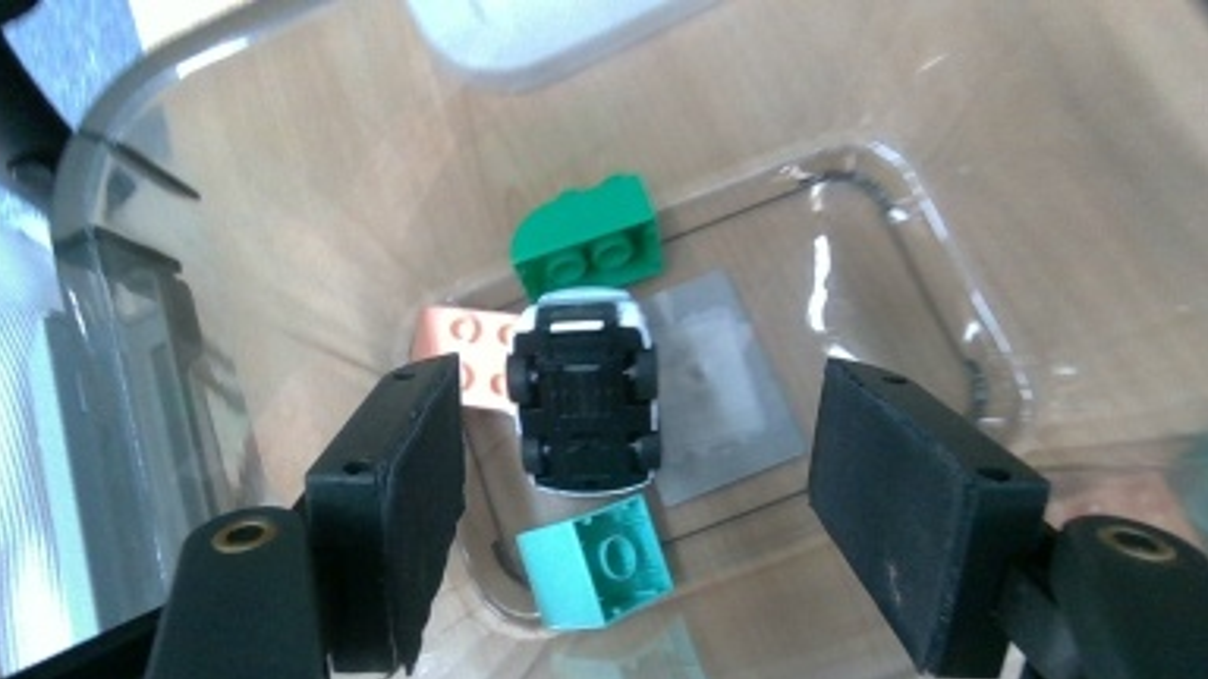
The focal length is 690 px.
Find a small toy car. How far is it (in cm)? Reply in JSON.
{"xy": [583, 353], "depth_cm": 19.3}
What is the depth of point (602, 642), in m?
0.225
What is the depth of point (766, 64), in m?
0.259
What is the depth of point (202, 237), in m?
0.160
